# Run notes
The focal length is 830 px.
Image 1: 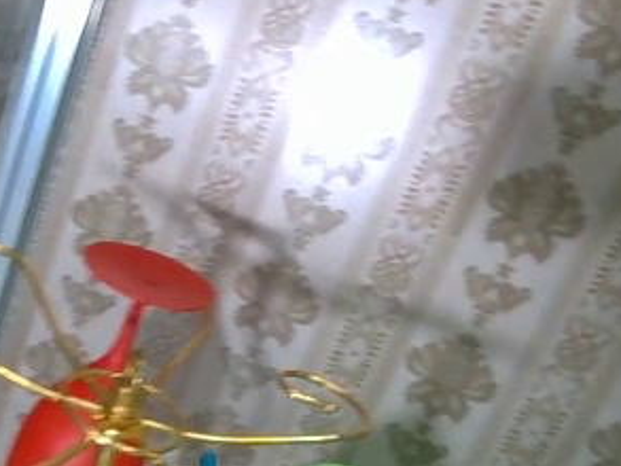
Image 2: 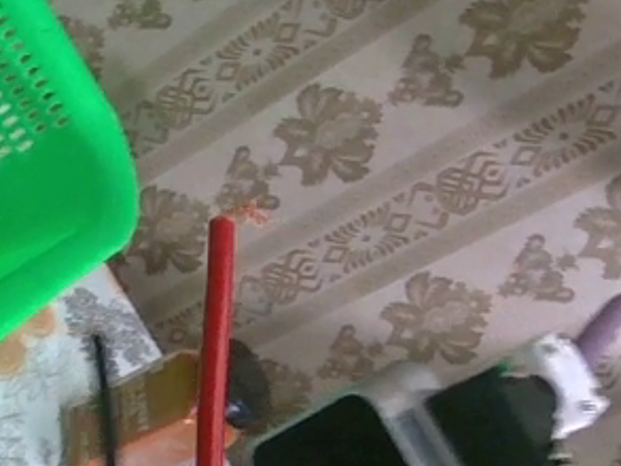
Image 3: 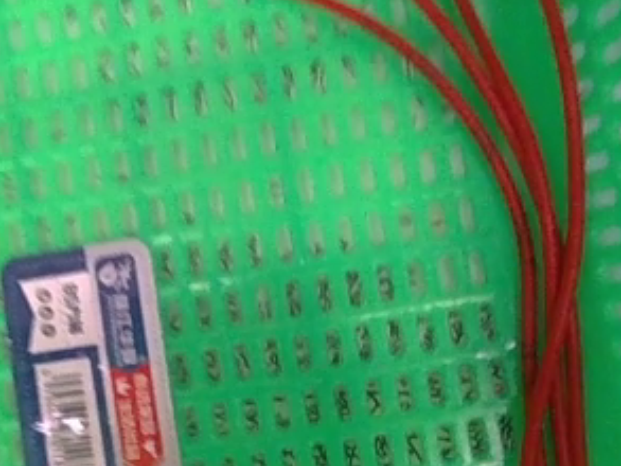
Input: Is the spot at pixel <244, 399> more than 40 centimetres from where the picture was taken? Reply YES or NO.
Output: NO
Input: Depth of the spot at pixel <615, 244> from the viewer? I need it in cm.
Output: about 16.5 centimetres
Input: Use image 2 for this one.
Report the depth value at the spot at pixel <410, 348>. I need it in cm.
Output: about 56.8 centimetres
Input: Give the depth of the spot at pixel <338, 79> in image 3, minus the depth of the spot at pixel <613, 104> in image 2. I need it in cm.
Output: -32.1 centimetres
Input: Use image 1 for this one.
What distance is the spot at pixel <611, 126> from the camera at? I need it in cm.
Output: about 58.1 centimetres
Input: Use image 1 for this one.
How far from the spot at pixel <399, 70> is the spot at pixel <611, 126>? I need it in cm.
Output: about 14.4 centimetres
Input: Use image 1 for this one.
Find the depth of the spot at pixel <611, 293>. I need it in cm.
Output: about 60.2 centimetres
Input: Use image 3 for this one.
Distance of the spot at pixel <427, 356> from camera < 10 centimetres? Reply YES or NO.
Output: NO
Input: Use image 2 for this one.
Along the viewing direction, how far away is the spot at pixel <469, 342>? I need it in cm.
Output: about 55.8 centimetres
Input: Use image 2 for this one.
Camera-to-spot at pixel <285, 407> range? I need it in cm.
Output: about 60.0 centimetres
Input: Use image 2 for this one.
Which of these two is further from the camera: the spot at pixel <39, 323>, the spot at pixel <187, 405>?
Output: the spot at pixel <39, 323>
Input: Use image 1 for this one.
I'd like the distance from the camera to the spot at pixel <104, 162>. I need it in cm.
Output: about 63.2 centimetres
